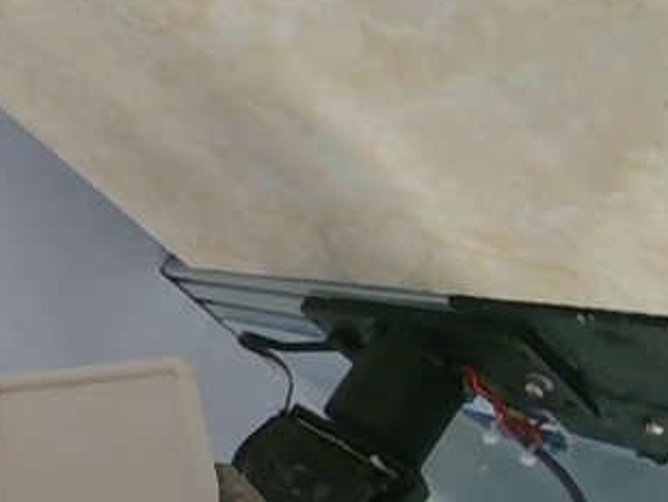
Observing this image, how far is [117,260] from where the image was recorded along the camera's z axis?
2.513 ft

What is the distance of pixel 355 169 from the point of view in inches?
16.70

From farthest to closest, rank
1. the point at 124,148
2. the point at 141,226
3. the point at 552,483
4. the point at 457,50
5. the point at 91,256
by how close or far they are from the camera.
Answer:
the point at 91,256 → the point at 141,226 → the point at 552,483 → the point at 124,148 → the point at 457,50

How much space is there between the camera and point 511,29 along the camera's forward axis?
11.38 inches

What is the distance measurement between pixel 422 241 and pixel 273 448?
0.451 ft

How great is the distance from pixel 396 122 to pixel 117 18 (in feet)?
0.47

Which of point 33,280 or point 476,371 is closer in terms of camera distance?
point 476,371

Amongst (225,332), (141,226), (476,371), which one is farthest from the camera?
(225,332)

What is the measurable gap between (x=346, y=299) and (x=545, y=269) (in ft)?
0.61

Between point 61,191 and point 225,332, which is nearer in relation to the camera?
point 61,191

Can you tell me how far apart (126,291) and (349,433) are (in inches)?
12.85

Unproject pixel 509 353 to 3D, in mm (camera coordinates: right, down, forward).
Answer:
(81, 51, 477)

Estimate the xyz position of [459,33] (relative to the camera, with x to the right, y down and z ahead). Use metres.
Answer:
(0.035, -0.065, 0.303)

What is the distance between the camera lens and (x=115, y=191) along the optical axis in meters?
0.67

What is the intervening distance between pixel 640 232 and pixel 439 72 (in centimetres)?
8.9

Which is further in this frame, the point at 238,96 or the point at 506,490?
the point at 506,490

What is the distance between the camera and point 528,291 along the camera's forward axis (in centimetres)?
43.2

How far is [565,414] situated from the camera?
0.51 m

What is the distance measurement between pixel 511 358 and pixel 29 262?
40.8 cm

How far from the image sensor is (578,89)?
29.7 cm

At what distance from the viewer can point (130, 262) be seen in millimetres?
773

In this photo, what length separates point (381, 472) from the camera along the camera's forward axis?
0.49 metres

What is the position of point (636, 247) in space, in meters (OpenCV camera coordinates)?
(0.102, 0.000, 0.355)
